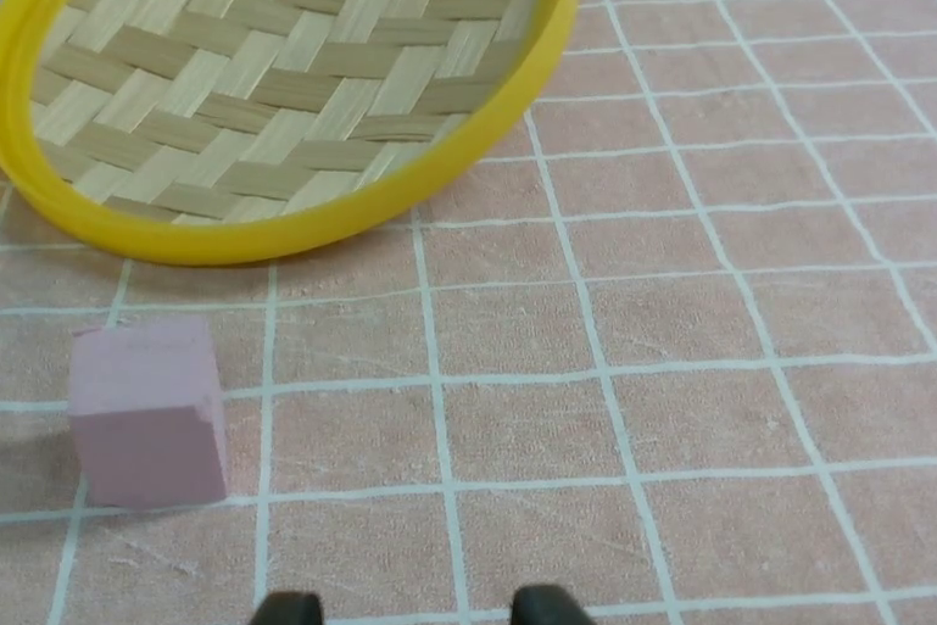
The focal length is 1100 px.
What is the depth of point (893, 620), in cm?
25.1
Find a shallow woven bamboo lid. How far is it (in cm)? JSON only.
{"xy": [279, 73], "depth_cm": 41.3}
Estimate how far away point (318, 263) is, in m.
0.360
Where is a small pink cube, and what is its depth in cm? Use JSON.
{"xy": [148, 413], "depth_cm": 26.4}
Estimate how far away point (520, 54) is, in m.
0.359
